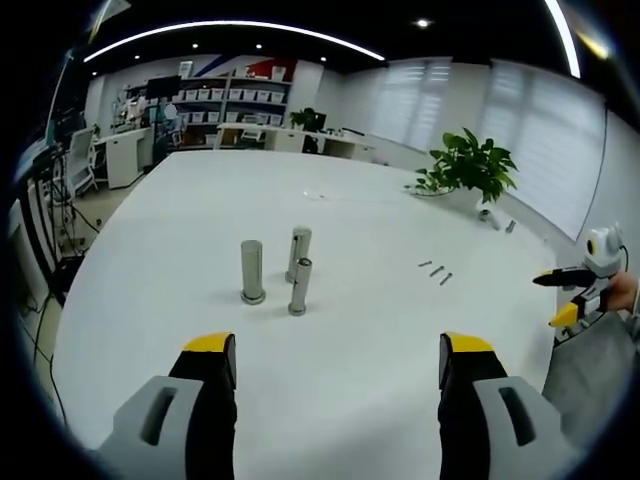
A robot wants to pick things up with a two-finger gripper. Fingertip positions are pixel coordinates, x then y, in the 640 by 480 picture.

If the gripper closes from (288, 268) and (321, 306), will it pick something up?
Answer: Yes

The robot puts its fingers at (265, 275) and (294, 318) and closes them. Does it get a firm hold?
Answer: No

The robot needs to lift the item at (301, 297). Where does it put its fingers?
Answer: [[281, 284], [317, 291]]

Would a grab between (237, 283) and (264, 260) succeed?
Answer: Yes

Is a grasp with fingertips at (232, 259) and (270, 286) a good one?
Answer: Yes

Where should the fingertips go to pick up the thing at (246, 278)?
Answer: [[231, 272], [273, 272]]

